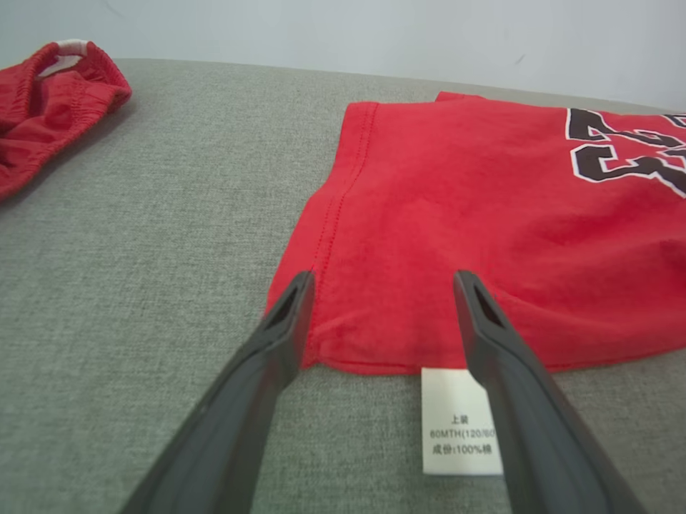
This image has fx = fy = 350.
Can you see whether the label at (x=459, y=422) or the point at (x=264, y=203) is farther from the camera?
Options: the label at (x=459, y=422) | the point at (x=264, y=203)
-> the point at (x=264, y=203)
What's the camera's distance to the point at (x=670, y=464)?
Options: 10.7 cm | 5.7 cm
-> 10.7 cm
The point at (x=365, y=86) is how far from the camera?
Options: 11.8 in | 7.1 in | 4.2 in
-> 11.8 in
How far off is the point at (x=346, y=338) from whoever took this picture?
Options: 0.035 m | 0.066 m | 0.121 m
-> 0.121 m
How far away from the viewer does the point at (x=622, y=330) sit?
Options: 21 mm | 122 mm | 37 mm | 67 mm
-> 122 mm
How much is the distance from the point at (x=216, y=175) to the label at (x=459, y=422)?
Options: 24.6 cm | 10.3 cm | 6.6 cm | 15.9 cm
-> 15.9 cm
